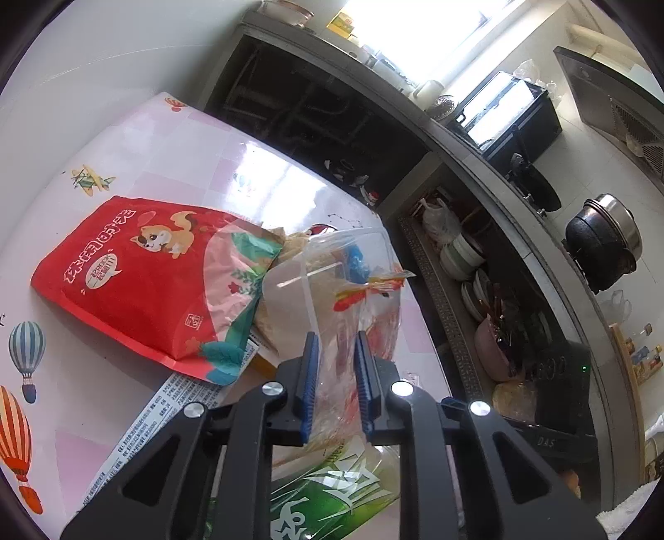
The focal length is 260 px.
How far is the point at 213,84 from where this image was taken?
0.73 m

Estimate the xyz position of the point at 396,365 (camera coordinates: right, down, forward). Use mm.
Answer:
(82, 108, 301)

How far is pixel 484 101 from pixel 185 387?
1.89m

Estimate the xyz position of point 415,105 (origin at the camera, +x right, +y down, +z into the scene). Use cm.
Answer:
(37.0, -76.5, 88.8)

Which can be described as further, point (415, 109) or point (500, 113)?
point (500, 113)

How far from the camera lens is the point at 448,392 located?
33.3 cm

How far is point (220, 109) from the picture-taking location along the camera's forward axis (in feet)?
3.50

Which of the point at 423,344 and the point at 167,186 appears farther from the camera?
the point at 423,344

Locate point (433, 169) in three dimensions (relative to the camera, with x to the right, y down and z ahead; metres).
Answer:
(0.428, -0.466, 0.945)

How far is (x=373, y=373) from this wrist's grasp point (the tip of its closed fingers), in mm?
44

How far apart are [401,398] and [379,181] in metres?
1.39

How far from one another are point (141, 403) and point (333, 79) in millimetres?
1216

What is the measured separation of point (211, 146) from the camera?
0.35m

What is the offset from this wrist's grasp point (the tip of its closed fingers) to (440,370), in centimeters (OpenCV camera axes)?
(16.8, 10.5, 22.1)

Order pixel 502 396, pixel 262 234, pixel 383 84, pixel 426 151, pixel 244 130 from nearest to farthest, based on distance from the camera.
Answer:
pixel 262 234, pixel 502 396, pixel 383 84, pixel 426 151, pixel 244 130

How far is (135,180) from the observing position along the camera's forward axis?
0.22 meters

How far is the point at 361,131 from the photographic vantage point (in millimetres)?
1231

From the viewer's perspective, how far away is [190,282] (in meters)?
0.15

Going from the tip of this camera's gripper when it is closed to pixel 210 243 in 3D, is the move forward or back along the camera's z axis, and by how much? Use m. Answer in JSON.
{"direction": "forward", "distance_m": 0.044}

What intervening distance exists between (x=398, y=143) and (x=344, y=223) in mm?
1123

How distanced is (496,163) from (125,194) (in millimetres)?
1324

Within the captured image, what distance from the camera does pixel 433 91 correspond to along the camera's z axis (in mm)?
1182

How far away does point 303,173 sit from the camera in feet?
1.55

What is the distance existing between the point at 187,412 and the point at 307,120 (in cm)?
144.0

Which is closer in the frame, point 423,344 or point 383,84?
point 423,344

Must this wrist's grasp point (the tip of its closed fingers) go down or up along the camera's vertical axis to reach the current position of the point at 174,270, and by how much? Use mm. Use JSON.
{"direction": "up", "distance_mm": 41}

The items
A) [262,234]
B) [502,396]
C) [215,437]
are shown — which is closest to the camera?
[215,437]
